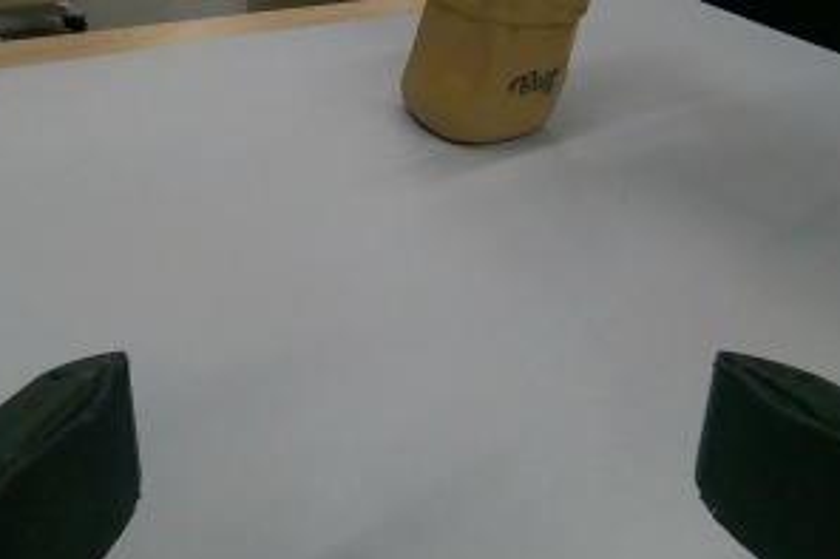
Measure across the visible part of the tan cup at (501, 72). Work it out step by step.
Real size ~ 8.2 cm
Opposite edges: (404, 72), (566, 72)
Apparent size = 566 - 404 = 162 px
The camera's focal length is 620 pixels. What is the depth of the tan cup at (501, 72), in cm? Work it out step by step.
Depth = focal length * real size / apparent size = 620 * 8.2 / 162 = 31.4 cm
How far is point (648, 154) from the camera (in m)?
0.331
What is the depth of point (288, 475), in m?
0.169
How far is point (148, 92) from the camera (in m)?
0.327
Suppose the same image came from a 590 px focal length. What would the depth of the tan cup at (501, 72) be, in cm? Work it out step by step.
Depth = focal length * real size / apparent size = 590 * 8.2 / 162 = 29.9 cm
